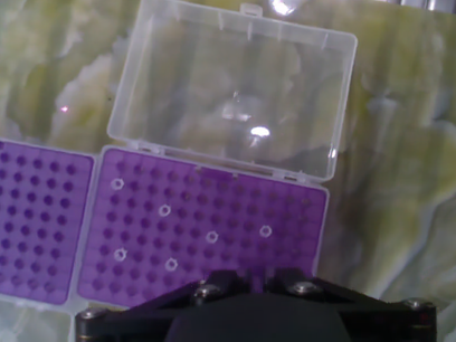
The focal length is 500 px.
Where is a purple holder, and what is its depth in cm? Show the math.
Location: (189, 219)
Edge pixels: (92, 221), (315, 264)
Size in the image = √((315 − 92)² + (264 − 221)²) = 227 px
Physical size ≈ 11.8 cm
Depth = focal length × physical size / size in the image = 500 × 11.8 / 227 = 26.0 cm
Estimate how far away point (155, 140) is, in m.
0.31
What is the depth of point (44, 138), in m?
0.31
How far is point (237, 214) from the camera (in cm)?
26.2
